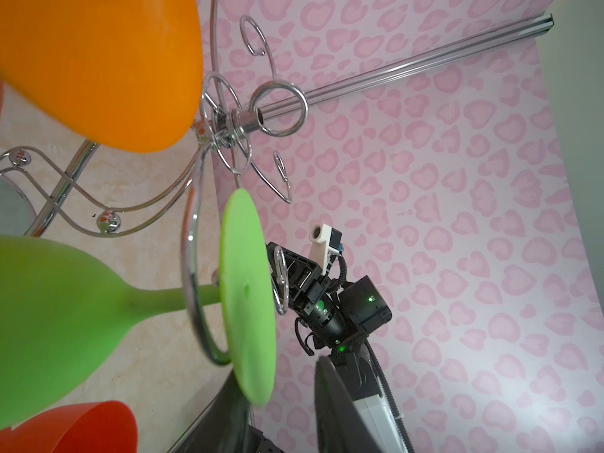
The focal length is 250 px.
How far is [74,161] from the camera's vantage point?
0.183m

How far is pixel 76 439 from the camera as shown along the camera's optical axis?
22.0 centimetres

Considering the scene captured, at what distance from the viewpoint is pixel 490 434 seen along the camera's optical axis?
68.5 cm

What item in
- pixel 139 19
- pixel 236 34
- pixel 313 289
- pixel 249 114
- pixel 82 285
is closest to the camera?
pixel 139 19

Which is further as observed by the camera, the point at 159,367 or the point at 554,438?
the point at 554,438

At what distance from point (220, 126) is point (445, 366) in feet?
2.702

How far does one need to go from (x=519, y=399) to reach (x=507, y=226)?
406 mm

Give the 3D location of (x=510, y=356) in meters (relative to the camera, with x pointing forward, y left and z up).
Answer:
(0.696, -0.530, -0.311)

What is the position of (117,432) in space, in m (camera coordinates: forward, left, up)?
(0.219, 0.170, -0.178)

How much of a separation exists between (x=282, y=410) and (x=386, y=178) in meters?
0.728

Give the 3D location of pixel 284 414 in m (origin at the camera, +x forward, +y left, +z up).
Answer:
(0.774, 0.057, -0.538)

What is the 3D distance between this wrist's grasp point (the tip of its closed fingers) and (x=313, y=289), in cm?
27.5

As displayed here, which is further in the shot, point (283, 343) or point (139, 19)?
point (283, 343)

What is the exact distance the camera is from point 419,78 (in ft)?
2.484

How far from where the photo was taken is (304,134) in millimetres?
812

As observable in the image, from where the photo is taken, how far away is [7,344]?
0.257 feet

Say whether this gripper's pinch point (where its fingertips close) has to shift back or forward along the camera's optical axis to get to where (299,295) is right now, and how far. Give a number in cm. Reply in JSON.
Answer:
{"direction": "forward", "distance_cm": 27.6}

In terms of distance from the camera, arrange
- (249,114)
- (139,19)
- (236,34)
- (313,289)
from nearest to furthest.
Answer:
(139,19) < (249,114) < (313,289) < (236,34)

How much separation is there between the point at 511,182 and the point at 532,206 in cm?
7.5

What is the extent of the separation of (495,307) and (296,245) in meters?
0.552

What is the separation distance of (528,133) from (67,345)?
958mm

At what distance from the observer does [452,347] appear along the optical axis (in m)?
0.718

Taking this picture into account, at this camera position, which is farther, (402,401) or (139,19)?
(402,401)

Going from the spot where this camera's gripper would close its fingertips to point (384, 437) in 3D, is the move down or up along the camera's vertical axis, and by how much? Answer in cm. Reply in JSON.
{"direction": "down", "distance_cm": 24.1}

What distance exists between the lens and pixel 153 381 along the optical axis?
0.438 metres

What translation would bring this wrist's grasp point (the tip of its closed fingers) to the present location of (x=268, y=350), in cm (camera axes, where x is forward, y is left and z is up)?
(1.3, 0.6, 0.2)

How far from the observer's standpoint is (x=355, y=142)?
0.785 m
